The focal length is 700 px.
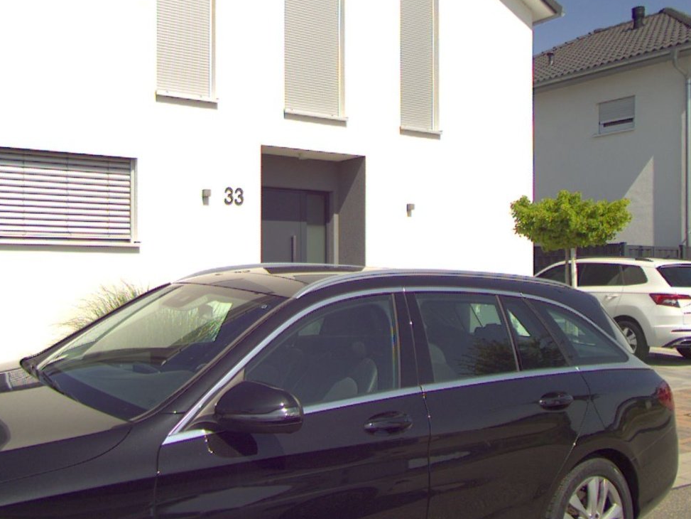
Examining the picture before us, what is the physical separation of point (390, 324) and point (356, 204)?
7326mm

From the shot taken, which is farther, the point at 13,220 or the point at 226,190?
the point at 226,190

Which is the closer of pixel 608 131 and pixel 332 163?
pixel 332 163

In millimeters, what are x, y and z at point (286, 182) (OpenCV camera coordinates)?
(-860, -1050, 9879)

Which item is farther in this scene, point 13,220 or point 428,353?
point 13,220

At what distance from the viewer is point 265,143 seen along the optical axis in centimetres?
927

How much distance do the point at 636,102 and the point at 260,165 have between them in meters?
10.7

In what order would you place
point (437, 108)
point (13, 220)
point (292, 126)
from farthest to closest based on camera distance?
point (437, 108), point (292, 126), point (13, 220)

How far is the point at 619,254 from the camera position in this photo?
12088mm

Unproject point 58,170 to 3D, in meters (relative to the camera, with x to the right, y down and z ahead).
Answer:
(-3.20, -0.95, 7.44)

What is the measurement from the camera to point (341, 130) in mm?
9758

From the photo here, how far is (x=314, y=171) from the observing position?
10.2 meters

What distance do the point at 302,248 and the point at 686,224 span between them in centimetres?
971

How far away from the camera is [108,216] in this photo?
25.4 ft

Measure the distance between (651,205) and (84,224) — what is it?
13.2m

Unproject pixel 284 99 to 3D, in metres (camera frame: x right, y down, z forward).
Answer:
(-0.83, -2.04, 9.30)

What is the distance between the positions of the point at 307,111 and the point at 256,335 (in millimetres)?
7278

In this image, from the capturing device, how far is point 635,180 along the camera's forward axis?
55.4 feet

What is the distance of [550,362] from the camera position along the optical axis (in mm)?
3311

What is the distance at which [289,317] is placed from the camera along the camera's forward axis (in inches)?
100

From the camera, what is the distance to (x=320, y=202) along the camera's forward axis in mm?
10590

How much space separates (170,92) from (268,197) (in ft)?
7.22

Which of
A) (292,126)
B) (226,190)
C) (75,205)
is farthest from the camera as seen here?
(292,126)
